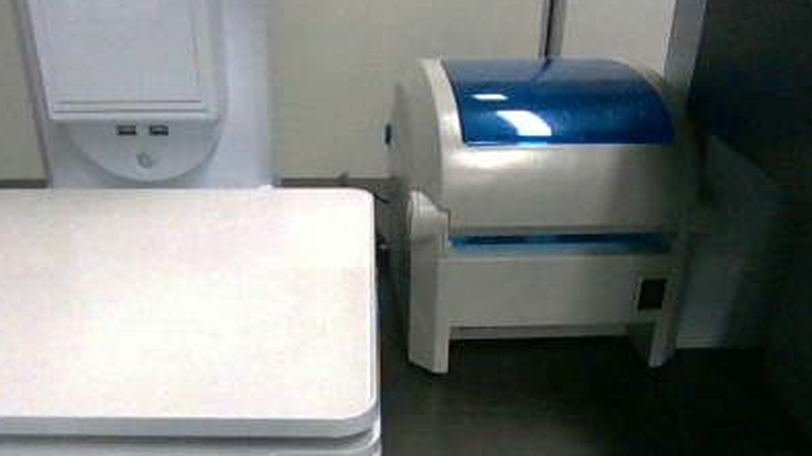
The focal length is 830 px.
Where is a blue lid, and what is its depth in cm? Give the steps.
Pixel: (601, 107)
Edge pixels: (457, 102), (665, 102)
Size in the image = 665 − 457 = 208 px
Physical size ≈ 12.2 cm
Depth = focal length × physical size ÷ size in the image = 830 × 12.2 ÷ 208 = 48.7 cm
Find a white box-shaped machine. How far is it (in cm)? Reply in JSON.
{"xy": [541, 179], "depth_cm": 47.9}
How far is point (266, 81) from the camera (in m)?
0.641
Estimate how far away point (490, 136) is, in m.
0.480
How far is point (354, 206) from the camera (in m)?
0.560
